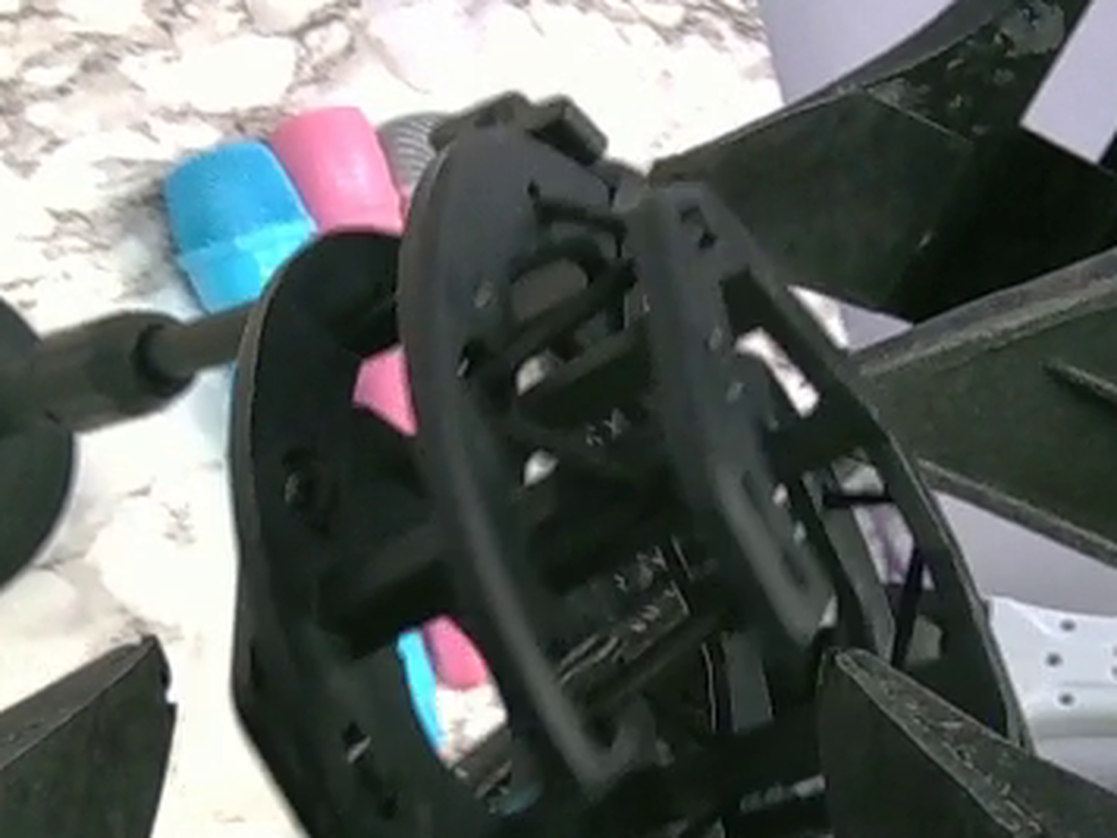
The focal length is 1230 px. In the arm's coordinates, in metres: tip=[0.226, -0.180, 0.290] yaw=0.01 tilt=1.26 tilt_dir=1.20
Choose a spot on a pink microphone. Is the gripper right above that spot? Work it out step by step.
Pink microphone: at (331, 149)
Going straight down, the gripper lands at: (492, 678)
Gap right in the image ~ 0.151 m (as if seen from straight overhead; perspective puts the point's pixel left of the landing spot)
Gap up in the image ~ 0.215 m
Image right, in the arm's axes = (cos(yaw), sin(yaw)) = (cos(0.01), sin(0.01)) = (1.000, 0.010)
Image up, in the arm's axes = (-sin(yaw), cos(yaw)) = (-0.010, 1.000)
Move = gap right * image right + gap up * image up = 0.151 * (1.000, 0.010) + 0.215 * (-0.010, 1.000) = (0.149, 0.217) m
Goal = tip + move = (0.226, -0.180) + (0.149, 0.217) = (0.375, 0.037) m
Distance to move = sqrt(0.149**2 + 0.217**2) = 0.263 m
Lined up (within 0.02 m)? 0.263 >= 0.02, so no
